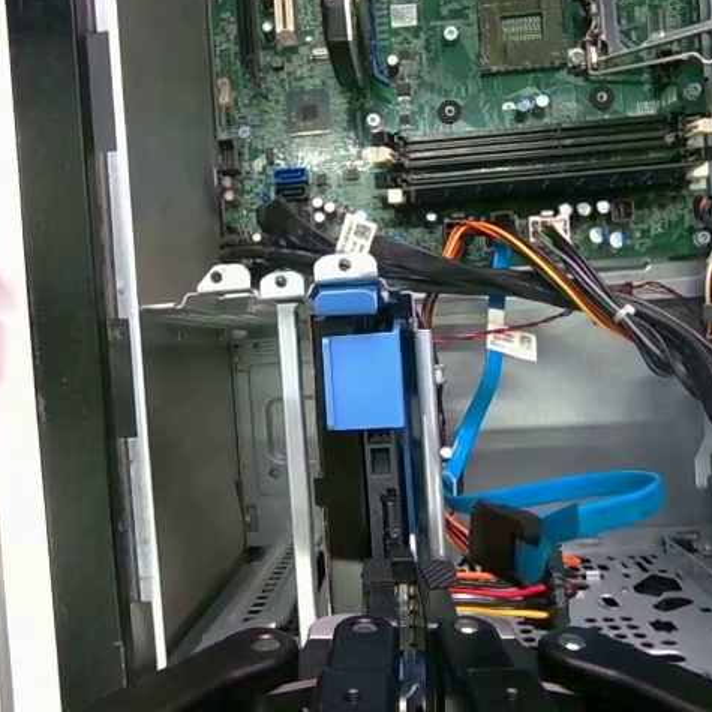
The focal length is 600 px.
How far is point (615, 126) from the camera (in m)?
0.290
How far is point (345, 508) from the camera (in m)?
0.171
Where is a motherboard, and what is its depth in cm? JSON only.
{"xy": [418, 113], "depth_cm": 30.3}
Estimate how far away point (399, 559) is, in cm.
16.6
